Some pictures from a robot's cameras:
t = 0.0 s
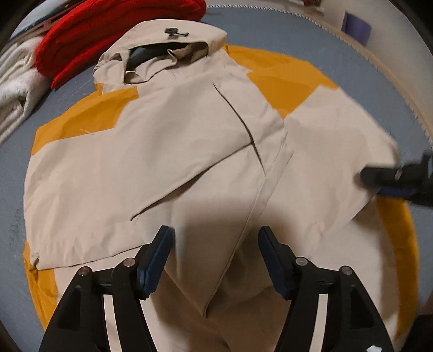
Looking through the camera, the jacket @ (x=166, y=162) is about 119 millimeters away.
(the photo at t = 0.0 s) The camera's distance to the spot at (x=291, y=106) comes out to 179 millimeters.
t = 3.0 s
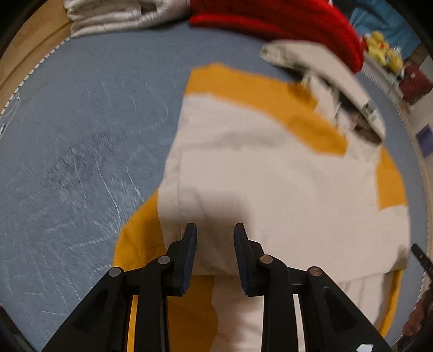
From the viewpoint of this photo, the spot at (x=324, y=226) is 167 millimeters away.
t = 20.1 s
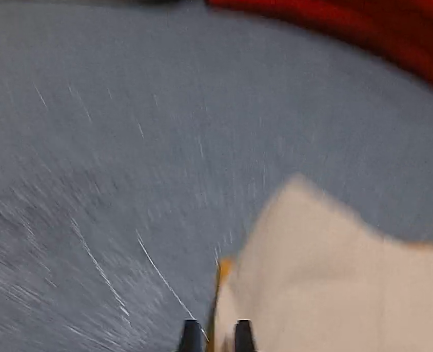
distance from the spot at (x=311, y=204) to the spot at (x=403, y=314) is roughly 103 millimeters
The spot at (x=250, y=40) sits 430 millimeters from the camera.
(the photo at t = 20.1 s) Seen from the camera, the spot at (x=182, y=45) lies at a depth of 383 millimeters.
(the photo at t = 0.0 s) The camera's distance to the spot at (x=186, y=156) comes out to 118 millimeters.
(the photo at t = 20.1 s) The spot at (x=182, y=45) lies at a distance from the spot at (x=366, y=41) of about 332 millimeters.
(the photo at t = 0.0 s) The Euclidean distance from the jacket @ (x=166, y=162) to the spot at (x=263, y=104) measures 91 millimeters.
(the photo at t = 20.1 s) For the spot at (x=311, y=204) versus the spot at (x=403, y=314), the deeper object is the spot at (x=311, y=204).
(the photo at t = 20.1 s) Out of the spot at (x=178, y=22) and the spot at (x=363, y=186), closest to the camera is the spot at (x=363, y=186).
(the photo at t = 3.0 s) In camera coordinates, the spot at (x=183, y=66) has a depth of 243 millimeters.
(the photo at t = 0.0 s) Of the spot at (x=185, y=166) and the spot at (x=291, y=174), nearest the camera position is the spot at (x=185, y=166).
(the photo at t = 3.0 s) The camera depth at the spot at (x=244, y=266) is 82 millimeters.
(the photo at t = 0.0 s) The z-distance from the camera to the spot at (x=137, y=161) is 120 millimeters.
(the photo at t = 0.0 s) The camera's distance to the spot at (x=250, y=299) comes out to 108 millimeters.
